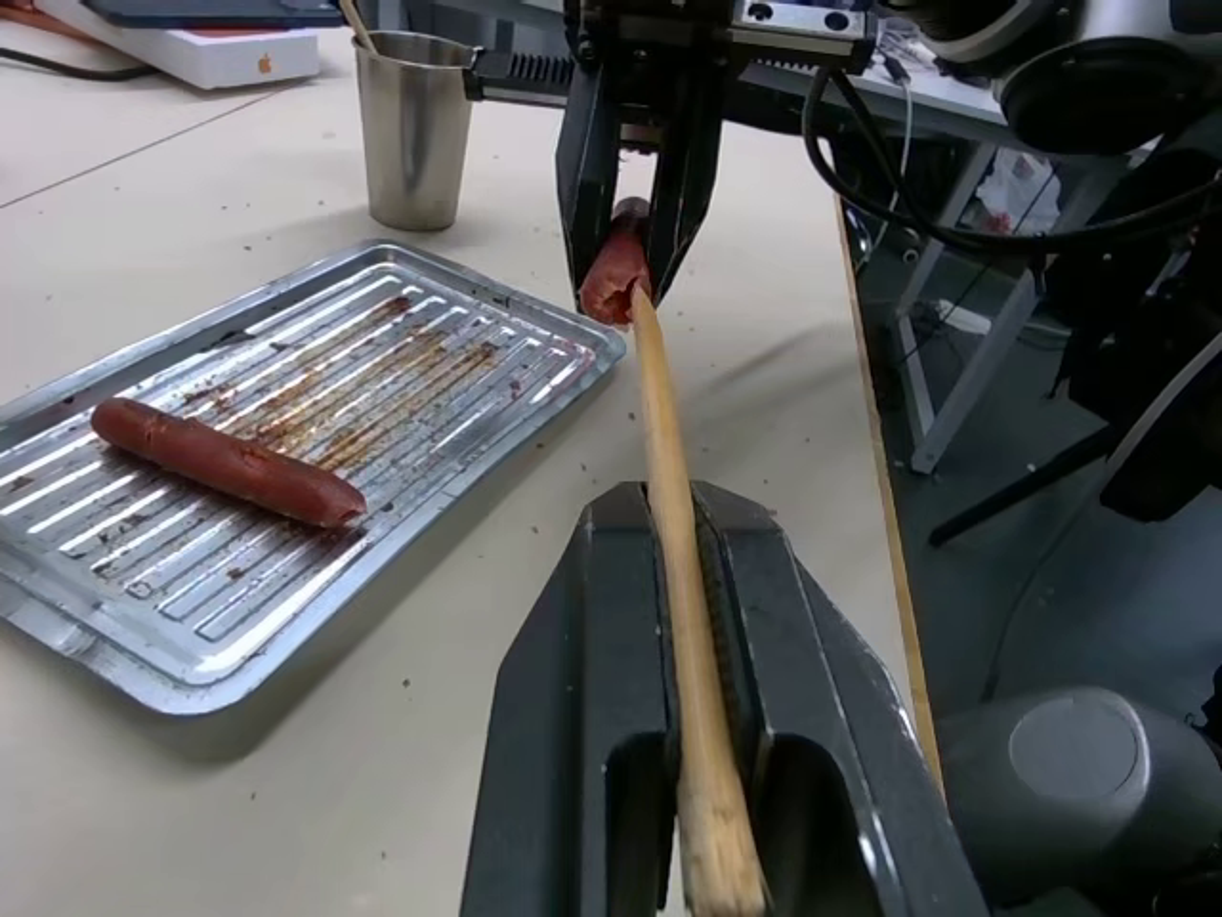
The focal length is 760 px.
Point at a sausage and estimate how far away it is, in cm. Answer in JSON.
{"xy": [235, 467], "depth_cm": 22.5}
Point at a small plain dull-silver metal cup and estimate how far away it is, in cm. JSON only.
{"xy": [413, 100], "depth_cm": 37.3}
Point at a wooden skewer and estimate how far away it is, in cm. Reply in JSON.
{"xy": [722, 877], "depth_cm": 5.9}
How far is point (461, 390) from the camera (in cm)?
29.9
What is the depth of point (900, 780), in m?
0.06
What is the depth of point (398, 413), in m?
0.28
